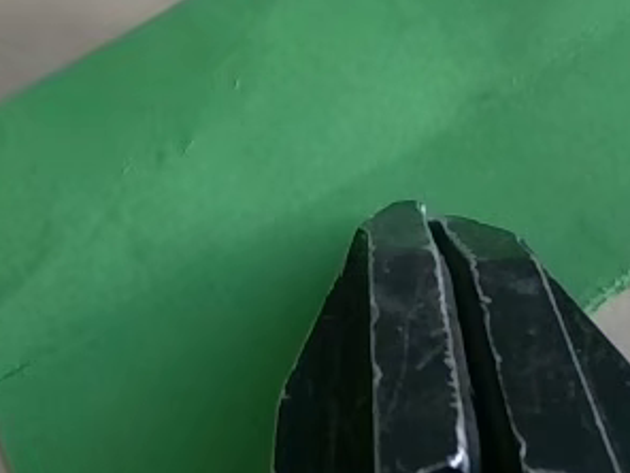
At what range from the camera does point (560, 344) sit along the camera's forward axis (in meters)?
0.070

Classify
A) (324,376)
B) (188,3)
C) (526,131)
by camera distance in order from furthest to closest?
(188,3)
(526,131)
(324,376)

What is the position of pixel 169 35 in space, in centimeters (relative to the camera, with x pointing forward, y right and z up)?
(12.9, -2.3, 3.1)

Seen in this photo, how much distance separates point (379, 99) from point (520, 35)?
0.075 feet

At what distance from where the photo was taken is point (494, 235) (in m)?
0.089

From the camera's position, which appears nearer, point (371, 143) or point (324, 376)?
point (324, 376)

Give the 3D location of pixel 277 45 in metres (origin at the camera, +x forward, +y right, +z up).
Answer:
(0.124, -0.006, 0.029)

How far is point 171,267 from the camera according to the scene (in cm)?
11.1

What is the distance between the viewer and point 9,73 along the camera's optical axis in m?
0.140

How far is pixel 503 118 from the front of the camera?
11.3 centimetres

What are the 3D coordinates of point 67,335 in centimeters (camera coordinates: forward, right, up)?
(11.0, -3.1, -1.2)

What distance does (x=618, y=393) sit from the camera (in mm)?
67

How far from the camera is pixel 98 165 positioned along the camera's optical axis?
0.120 metres

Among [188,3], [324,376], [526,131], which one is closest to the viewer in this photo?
[324,376]

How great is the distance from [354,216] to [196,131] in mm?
27

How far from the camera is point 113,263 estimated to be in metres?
0.113

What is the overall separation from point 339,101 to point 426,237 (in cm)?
3.8

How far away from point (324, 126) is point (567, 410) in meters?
0.063

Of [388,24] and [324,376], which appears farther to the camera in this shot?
[388,24]

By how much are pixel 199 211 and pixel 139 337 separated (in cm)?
1.8

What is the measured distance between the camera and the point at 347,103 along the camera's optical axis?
0.118 metres
